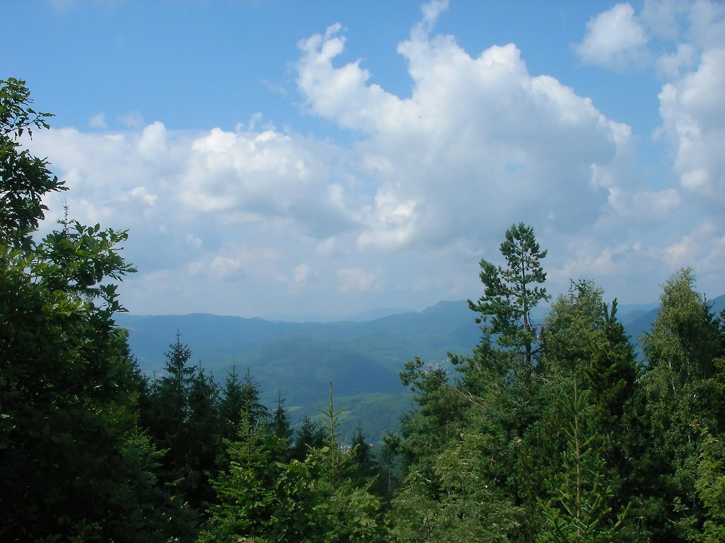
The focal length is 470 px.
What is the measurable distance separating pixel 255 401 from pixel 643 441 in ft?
68.0

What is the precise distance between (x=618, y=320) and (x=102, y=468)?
1901cm

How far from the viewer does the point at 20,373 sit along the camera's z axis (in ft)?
19.4

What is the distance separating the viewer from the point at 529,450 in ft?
50.7

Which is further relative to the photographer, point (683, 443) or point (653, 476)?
point (683, 443)

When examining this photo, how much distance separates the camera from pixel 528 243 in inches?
1211

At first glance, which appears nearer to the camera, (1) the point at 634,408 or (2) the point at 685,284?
(1) the point at 634,408

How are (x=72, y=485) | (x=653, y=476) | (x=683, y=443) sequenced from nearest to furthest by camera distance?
1. (x=72, y=485)
2. (x=653, y=476)
3. (x=683, y=443)

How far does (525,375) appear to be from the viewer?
21.2 m

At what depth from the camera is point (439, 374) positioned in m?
33.7

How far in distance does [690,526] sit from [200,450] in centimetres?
2268

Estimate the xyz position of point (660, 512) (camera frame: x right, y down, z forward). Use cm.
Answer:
(1098, 890, 1744)

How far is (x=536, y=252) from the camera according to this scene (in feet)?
102

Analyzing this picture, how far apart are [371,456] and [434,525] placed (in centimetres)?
4031

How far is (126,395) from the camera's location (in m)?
7.24

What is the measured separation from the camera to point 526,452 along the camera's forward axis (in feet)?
50.7

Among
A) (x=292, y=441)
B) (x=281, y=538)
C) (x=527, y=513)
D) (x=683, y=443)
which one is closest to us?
(x=281, y=538)

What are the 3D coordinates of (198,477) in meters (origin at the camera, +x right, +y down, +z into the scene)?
(-8.25, 10.39, 23.81)

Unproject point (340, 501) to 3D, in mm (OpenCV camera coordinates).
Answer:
(-387, 3968, 8133)

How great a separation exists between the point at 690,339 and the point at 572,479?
69.0ft

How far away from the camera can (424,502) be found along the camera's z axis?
1053 cm

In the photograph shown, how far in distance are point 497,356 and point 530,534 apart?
51.8 feet

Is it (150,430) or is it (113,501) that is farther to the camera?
(150,430)
